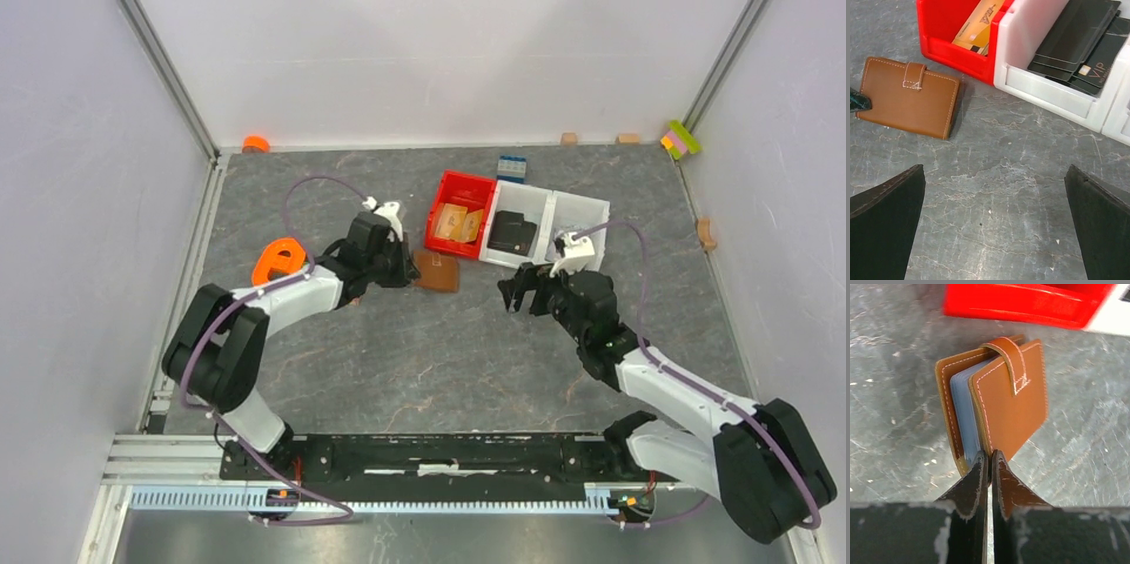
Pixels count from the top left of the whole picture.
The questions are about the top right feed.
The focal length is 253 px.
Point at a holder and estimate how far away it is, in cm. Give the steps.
Location: (909, 96)
Endpoints: (860, 85), (957, 107)
Apparent size = √((957 − 860)² + (107 − 85)²) = 99 px
Real size ≈ 10.8 cm
Distance from the camera = focal length × real size / apparent size = 253 × 10.8 / 99 = 27.6 cm
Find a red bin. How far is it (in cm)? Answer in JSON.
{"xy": [944, 35], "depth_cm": 33.0}
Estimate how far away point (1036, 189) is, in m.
0.252
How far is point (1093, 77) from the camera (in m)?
0.262
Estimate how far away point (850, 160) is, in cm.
34.5
